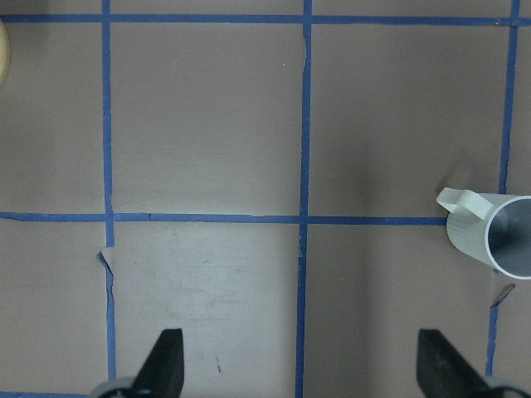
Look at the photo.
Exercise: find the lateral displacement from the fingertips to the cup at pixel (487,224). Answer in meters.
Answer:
right 0.200 metres
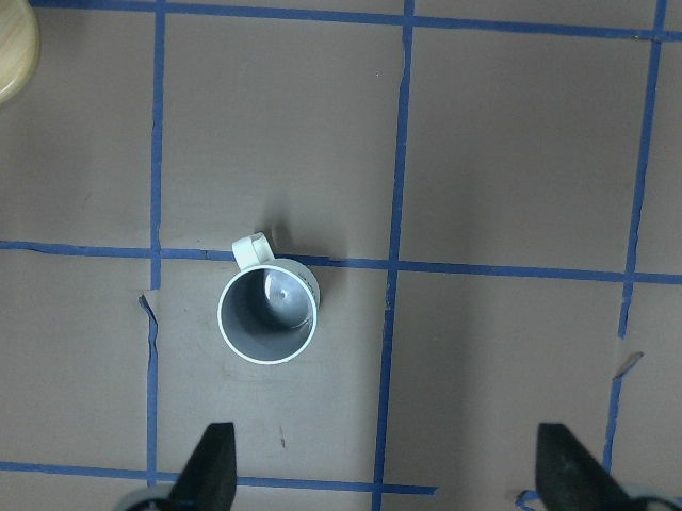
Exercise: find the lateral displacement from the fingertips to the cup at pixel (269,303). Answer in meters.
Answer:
left 0.092 metres
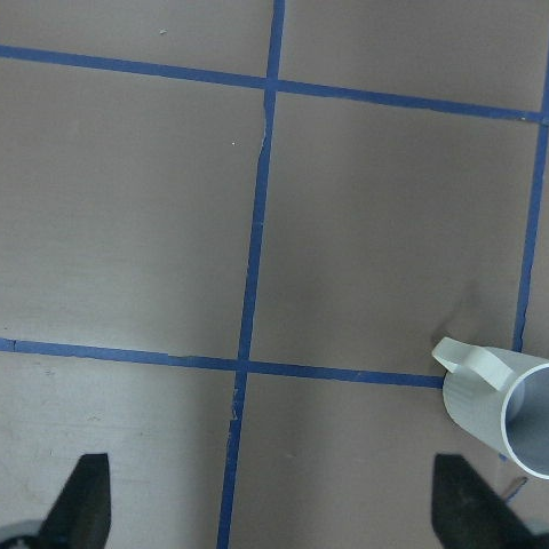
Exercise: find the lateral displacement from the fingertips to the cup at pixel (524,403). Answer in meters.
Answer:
right 0.248 metres
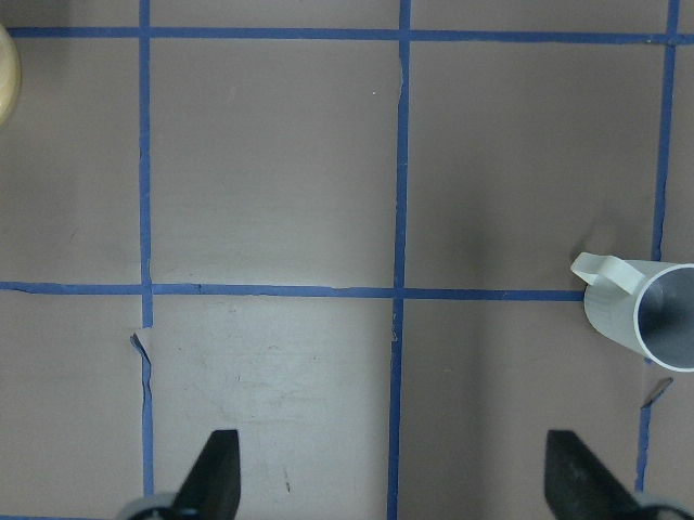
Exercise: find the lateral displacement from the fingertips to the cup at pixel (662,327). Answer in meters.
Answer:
right 0.273 metres
